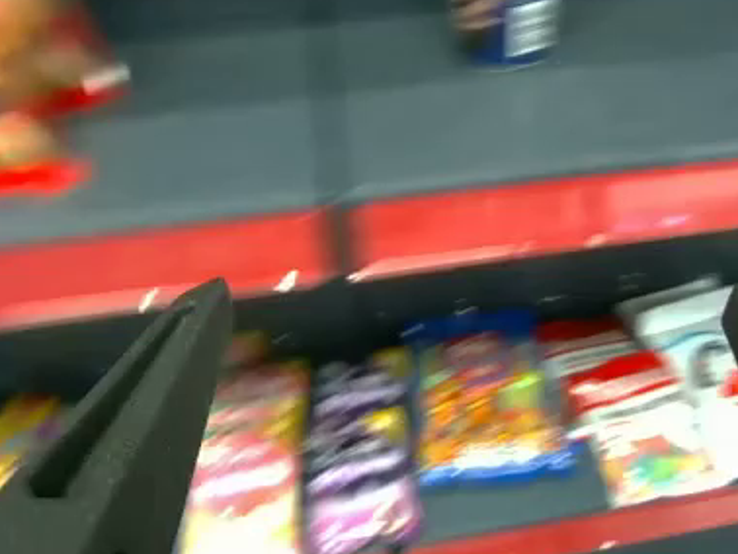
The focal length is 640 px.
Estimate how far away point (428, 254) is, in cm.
35.5
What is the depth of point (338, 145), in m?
0.390
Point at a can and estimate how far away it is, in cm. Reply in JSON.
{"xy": [506, 0], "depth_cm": 42.7}
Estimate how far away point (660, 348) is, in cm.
72.7
